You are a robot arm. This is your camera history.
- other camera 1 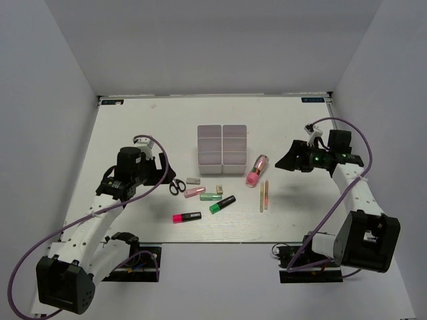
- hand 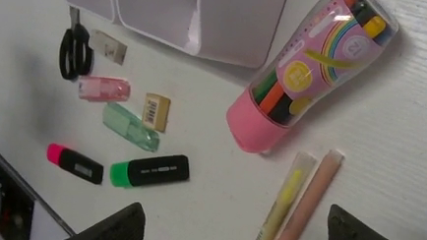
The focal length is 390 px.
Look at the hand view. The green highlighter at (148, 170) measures 2.7 centimeters across.
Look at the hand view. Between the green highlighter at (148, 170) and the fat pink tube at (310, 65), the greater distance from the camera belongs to the green highlighter.
